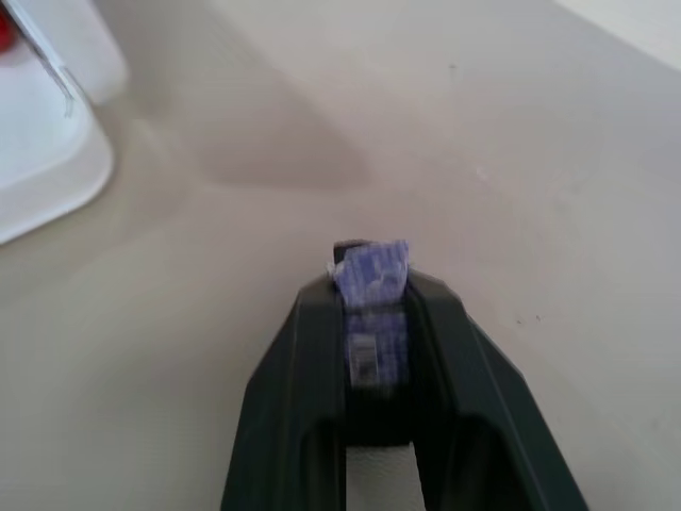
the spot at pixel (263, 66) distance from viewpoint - 5.7 inches
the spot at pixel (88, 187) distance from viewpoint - 4.4 inches
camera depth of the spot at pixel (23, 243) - 4.1 inches
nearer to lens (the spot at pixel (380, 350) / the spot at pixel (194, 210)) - the spot at pixel (380, 350)
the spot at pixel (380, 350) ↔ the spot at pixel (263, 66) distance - 4.4 inches
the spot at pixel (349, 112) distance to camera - 5.4 inches
